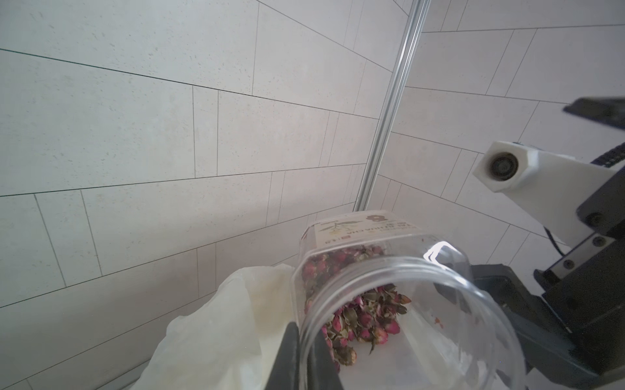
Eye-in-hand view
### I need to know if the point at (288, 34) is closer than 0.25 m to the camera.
no

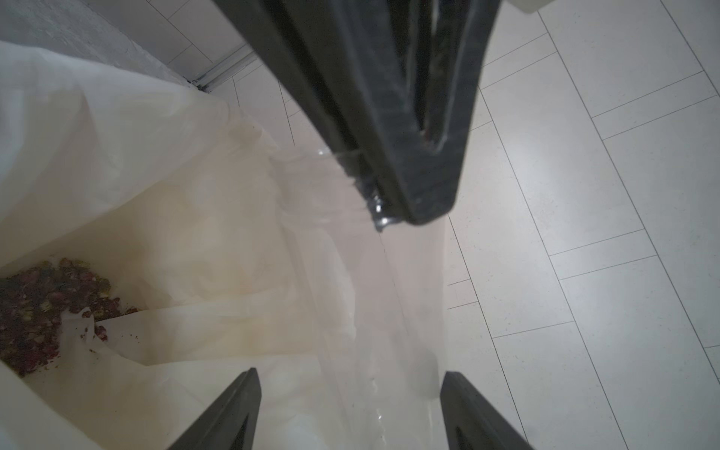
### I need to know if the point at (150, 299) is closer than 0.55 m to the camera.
yes

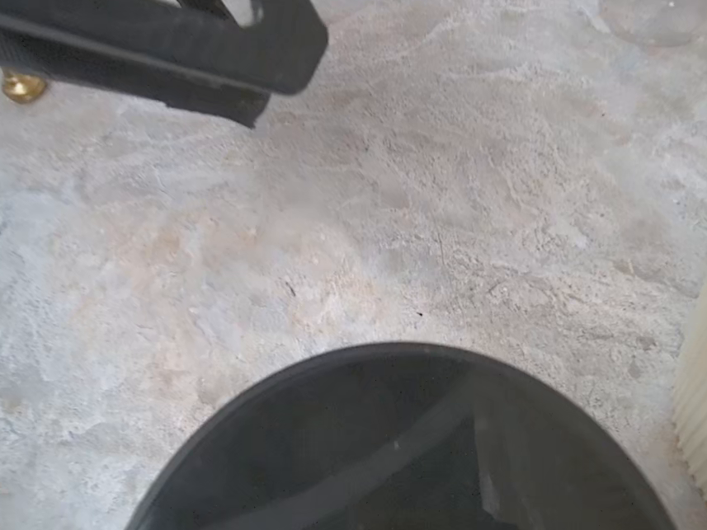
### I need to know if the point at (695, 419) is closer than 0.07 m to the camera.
no

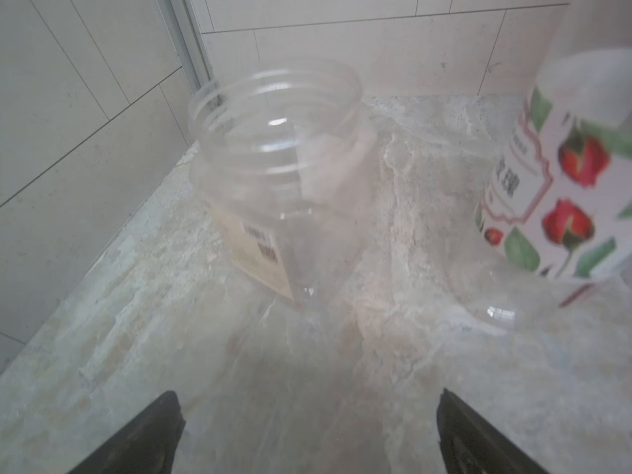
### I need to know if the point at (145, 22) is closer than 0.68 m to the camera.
yes

